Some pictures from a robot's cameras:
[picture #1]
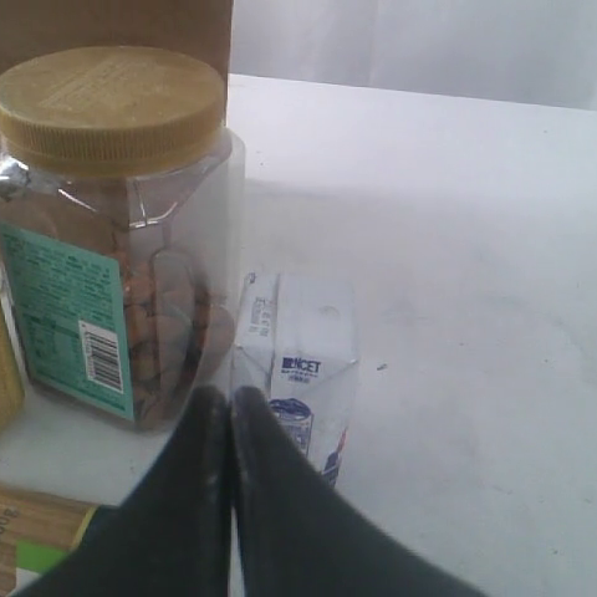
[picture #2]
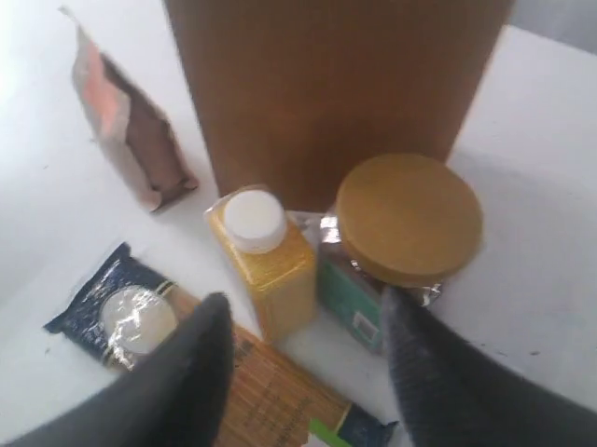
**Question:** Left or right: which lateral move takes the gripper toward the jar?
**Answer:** right

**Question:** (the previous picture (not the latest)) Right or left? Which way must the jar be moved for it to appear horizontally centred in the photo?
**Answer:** right

